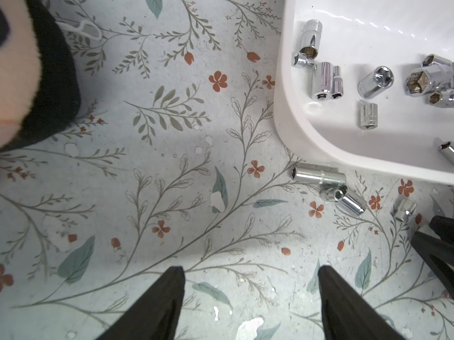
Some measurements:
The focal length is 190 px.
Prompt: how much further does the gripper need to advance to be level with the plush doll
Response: 4 centimeters

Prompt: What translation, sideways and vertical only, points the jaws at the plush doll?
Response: left 11 centimeters and up 8 centimeters

